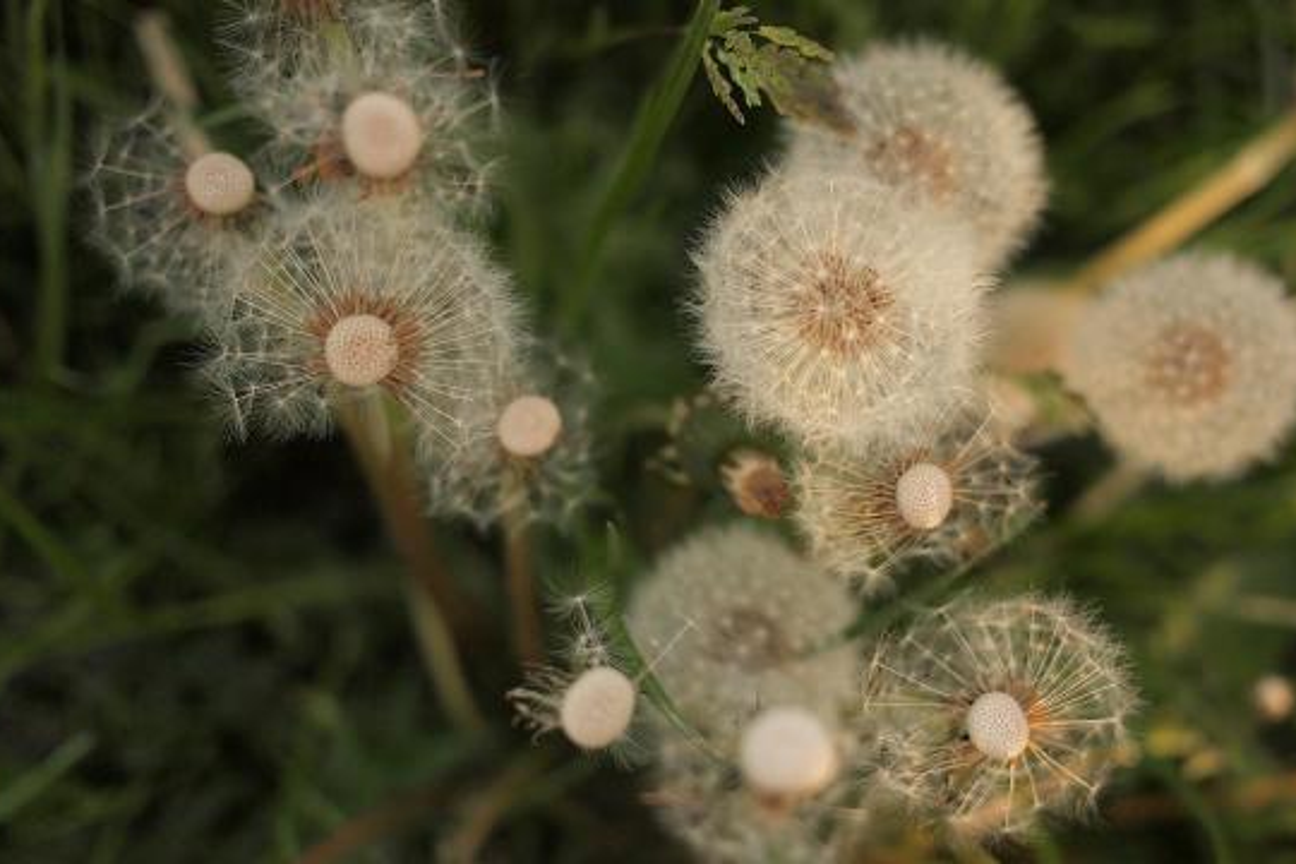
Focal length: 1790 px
Order point x=229, y=733 and the seed head center near x=841, y=306 by distance to the camera: which is closest?

The seed head center near x=841, y=306 is the nearer one.

Give me the depth of the dandelion seed near x=363, y=320.

23.8 cm from the camera.

What depth would a depth sensor at the camera report for point x=478, y=332?

Roughly 24.8 cm.

